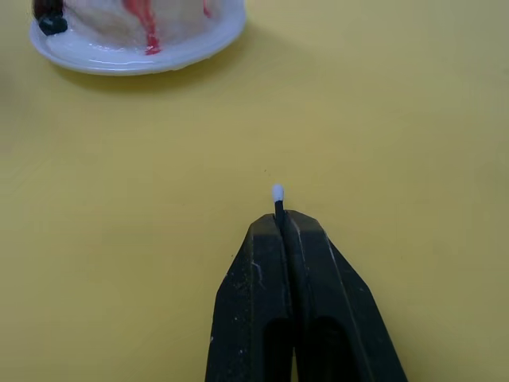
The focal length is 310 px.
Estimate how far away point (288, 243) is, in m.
0.08
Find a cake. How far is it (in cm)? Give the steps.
Location: (149, 25)
Opposite edges: (40, 27), (207, 27)
Size in the image = 207 - 40 = 167 px
True size ~ 8.3 cm
Distance = focal length * true size / size in the image = 310 * 8.3 / 167 = 15.4 cm
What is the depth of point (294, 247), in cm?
7.4
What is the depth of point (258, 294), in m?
0.06
